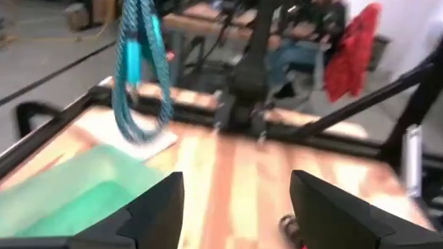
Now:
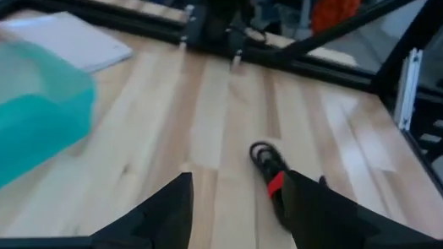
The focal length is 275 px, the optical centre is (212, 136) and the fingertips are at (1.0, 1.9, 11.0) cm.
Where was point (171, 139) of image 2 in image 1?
[216, 215]
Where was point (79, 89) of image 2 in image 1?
[139, 175]
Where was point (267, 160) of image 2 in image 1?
[295, 231]
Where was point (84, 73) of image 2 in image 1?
[142, 161]
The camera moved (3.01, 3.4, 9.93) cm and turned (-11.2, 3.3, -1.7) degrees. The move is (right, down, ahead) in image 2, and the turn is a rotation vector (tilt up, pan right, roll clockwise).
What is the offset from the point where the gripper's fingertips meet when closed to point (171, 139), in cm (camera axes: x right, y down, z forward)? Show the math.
Same point in image 1: (216, 215)
Lens distortion: small
Corrected for the turn = (216, 215) rotated by (11.2, -3.3, 1.7) degrees = (199, 159)
Parallax in x = 199 - 171 = 28 px
Pixels from centre = 199 - 212 = -13 px
Depth = (focal length * move right - pixels from centre * move ahead) / parallax = (275 * 3.01 - (-13) * 9.93) / 28 = (827.75 - (-129.09)) / 28 = 956.84 / 28 = 34.2 cm
Right of the camera = (x - centre x) * depth / focal length = (171 - 212) * 34.2 / 275 = -5.1 cm
Down from the camera = (y - centre y) * depth / focal length = (139 - 136) * 34.2 / 275 = 0.4 cm
Offset = (right, down, depth) - fingertips = (-5.1, 0.4, 34.2) - (1.0, 1.9, 11.0) = (-6.1, -1.5, 23.2) cm
Is that point where the fingertips would close? no
